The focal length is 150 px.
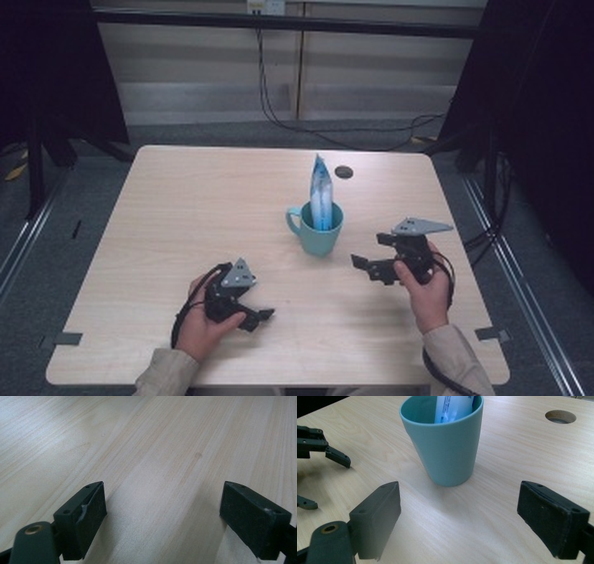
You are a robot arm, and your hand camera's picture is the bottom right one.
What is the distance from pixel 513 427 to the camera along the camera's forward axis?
283 mm

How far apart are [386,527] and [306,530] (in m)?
0.192

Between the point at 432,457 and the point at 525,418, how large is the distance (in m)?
0.236

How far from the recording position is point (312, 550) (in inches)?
1.93

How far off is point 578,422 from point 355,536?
366 millimetres

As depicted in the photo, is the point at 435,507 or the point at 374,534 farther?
the point at 435,507

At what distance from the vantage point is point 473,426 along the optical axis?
14.3 centimetres

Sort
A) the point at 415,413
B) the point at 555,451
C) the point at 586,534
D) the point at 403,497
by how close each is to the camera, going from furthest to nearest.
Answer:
the point at 555,451 > the point at 403,497 > the point at 415,413 > the point at 586,534

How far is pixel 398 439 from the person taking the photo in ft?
0.987

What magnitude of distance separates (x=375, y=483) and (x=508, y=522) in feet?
0.633

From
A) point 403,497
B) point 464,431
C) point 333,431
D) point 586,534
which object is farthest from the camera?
point 333,431

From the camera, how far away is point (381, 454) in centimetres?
27.5

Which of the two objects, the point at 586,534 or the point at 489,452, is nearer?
the point at 586,534

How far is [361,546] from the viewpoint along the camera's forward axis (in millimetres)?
66

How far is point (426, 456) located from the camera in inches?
6.64

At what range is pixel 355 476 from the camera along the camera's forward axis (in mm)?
247

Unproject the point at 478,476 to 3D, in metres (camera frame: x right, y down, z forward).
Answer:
(0.048, -0.004, 0.218)

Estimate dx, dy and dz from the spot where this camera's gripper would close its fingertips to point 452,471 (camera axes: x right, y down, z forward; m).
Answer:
(0.000, -0.017, 0.071)

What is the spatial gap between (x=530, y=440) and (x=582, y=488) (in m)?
0.105

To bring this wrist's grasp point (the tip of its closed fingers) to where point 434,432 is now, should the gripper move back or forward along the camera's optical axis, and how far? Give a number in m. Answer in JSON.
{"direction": "forward", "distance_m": 0.023}

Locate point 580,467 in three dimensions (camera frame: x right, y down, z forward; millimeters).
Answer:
(187, -18, 210)

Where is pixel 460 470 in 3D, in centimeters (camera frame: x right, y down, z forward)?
(1.9, -1.1, 18.6)

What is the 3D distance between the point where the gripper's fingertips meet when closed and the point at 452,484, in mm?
94

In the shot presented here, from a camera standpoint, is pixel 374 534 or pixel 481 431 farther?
pixel 481 431

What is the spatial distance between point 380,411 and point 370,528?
1.325 feet

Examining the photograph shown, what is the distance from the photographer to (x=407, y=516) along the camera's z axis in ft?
0.621

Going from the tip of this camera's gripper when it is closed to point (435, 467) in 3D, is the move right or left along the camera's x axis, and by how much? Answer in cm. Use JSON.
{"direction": "left", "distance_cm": 2.1}
